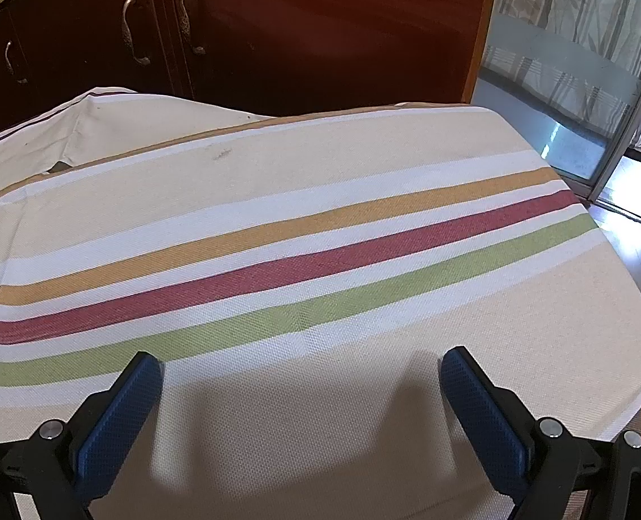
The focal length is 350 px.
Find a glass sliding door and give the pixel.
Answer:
(607, 49)

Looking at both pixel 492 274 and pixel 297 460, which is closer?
pixel 297 460

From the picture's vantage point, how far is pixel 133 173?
0.165m

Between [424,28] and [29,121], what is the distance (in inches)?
17.40

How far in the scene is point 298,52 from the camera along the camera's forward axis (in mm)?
345

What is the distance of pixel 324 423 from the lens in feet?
0.328

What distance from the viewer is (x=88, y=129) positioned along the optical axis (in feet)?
0.762

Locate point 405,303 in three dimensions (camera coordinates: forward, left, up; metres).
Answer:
(0.126, -0.032, -0.016)

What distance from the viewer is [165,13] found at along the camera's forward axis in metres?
0.312

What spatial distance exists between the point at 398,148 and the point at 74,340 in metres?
0.184

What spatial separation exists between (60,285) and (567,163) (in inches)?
56.72

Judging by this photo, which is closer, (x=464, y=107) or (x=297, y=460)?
(x=297, y=460)

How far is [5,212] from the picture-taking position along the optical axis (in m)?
0.145

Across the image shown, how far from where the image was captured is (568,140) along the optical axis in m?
1.044

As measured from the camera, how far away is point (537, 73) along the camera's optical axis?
2.946ft

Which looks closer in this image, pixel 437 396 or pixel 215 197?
pixel 437 396

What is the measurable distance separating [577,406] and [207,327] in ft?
0.486

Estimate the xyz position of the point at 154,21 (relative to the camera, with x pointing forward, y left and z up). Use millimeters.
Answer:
(320, 202, 301)
